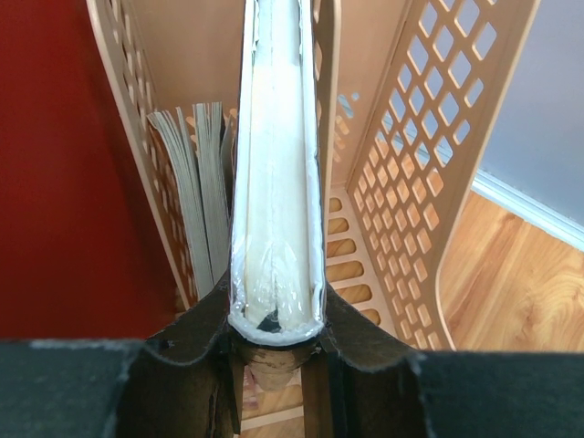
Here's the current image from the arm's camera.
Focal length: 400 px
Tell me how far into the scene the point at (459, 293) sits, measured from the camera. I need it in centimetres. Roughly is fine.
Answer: ~37 cm.
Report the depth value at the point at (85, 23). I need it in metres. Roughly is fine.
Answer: ~0.14 m.
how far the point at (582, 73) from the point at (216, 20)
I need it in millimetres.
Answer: ~336 mm.
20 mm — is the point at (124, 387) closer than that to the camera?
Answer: No.
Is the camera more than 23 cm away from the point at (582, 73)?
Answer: Yes.
